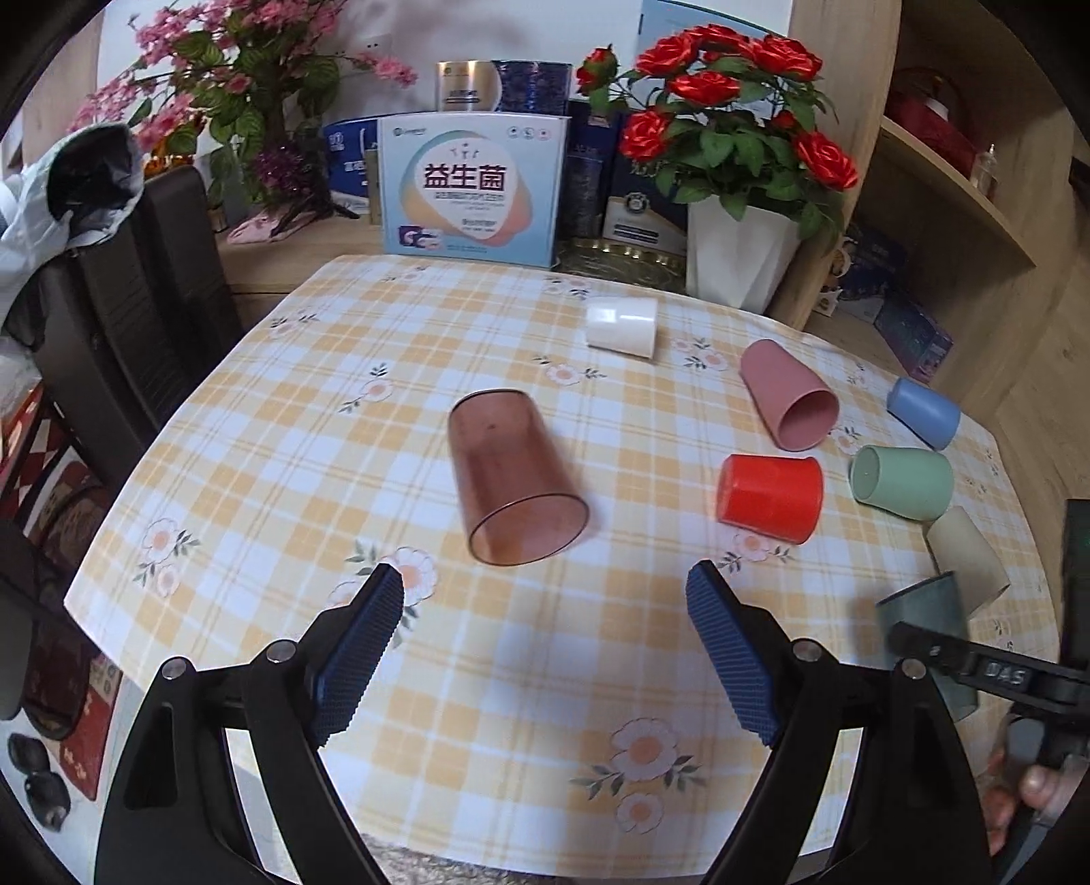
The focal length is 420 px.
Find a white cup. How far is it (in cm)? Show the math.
Position in the image: (618, 324)
Edges: (621, 297), (621, 352)
Span in pixels = 352 - 297 = 55 px
Real span ≈ 5.3 cm
Depth = focal length * real span / span in pixels = 420 * 5.3 / 55 = 40.5 cm
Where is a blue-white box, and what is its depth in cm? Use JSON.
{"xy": [471, 186], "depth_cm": 50.4}
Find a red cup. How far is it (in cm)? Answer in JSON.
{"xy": [766, 495], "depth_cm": 24.9}
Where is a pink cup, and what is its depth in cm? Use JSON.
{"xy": [815, 407], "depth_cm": 34.2}
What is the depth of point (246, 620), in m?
0.20
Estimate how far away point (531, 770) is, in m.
0.17
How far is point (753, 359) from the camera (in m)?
0.37
